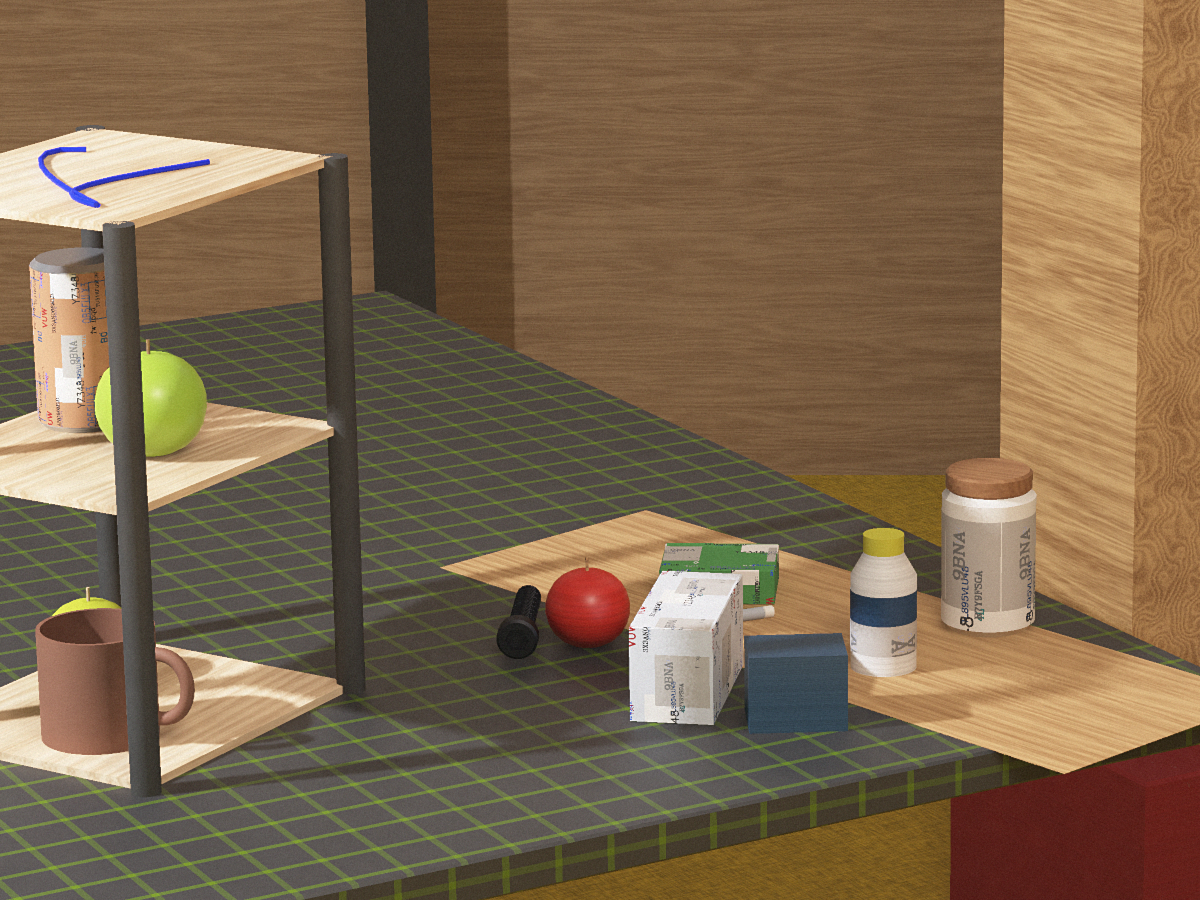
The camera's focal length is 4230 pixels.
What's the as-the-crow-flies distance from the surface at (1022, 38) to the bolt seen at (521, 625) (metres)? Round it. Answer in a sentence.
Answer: I'd say 1.5m.
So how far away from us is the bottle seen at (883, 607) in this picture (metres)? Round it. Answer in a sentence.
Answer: It's about 3.1m away.
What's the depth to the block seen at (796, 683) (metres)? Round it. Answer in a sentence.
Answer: It's roughly 3.0m from the lens.
